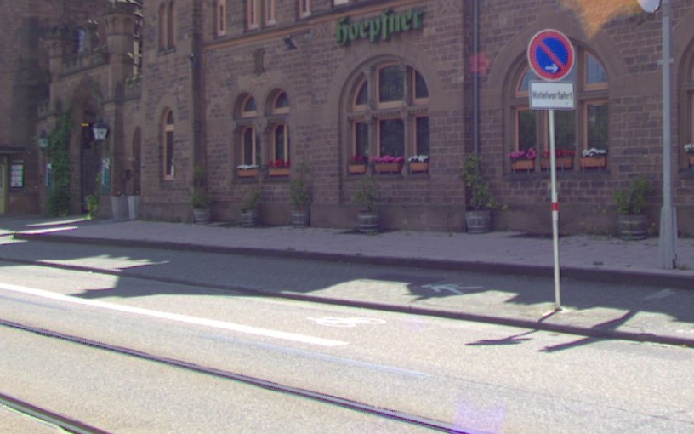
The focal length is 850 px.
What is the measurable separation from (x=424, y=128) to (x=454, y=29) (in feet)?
7.91

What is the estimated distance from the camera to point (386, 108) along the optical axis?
65.7 feet

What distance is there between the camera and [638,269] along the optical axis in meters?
11.5

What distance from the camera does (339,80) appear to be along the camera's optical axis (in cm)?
2069

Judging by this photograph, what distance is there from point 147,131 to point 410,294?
18315 mm

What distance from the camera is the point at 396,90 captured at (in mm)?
19748

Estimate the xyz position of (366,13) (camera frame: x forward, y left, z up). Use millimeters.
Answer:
(19956, -478, 4685)

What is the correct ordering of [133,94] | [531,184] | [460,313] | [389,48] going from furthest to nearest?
1. [133,94]
2. [389,48]
3. [531,184]
4. [460,313]

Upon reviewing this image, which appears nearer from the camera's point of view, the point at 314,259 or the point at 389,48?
the point at 314,259

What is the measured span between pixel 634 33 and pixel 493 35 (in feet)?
10.9

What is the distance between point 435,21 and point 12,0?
90.2ft

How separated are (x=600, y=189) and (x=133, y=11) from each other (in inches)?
806

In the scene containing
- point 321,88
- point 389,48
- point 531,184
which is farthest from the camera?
point 321,88

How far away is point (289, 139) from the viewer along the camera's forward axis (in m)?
22.8

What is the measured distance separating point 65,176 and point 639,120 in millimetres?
26173

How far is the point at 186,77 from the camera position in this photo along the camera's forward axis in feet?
84.8

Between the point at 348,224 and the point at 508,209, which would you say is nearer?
the point at 508,209

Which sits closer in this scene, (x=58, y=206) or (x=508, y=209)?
(x=508, y=209)

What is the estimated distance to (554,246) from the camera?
48.4ft

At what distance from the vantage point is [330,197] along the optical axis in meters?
21.2

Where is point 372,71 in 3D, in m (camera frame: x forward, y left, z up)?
(20.24, -0.66, 3.40)

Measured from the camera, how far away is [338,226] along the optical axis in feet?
68.6

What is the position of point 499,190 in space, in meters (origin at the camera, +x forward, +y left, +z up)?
(17.74, -3.25, 0.56)
